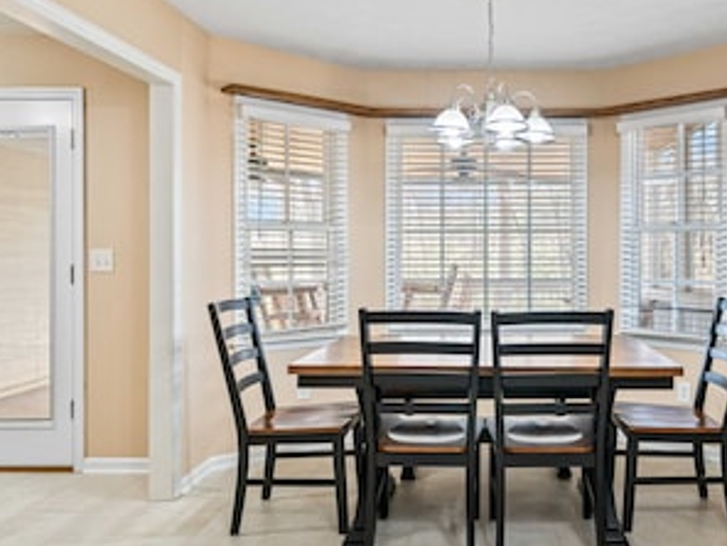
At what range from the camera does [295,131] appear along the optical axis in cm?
462

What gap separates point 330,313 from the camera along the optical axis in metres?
4.74

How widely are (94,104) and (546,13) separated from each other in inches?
97.6

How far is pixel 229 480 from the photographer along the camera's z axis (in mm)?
4062

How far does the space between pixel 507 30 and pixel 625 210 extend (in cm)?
146

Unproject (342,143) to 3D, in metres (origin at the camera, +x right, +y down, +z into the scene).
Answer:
(-0.10, -0.86, 4.77)

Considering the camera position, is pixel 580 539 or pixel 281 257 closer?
pixel 580 539

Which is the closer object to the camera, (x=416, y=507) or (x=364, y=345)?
(x=364, y=345)

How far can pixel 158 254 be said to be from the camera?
12.5 feet

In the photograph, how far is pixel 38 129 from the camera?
4.22 meters

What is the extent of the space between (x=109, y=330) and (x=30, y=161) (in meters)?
1.02

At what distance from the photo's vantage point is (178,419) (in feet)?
12.6

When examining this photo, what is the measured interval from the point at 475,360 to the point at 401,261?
2244 mm

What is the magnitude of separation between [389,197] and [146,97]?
5.21 feet

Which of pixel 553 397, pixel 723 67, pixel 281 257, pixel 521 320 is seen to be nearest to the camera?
pixel 521 320

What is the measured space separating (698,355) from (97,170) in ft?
11.9

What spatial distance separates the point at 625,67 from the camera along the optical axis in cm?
443

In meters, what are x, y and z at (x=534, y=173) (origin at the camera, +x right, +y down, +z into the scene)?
(1.17, -0.68, 4.65)

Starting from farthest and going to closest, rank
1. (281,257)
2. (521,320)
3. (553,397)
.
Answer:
(281,257) → (553,397) → (521,320)

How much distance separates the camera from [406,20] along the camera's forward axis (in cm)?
375

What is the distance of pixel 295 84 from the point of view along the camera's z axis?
4.57 meters

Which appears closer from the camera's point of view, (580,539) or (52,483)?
(580,539)

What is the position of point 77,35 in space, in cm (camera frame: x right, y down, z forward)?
(-108, -93, 298)
